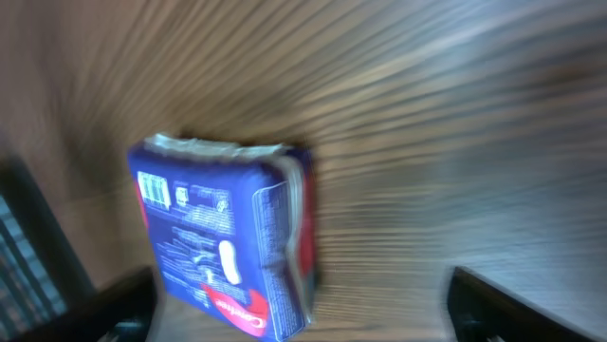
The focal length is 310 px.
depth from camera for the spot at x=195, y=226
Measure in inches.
7.4 inches
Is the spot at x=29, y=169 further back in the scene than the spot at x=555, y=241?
yep
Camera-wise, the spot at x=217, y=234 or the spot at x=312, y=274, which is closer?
the spot at x=217, y=234
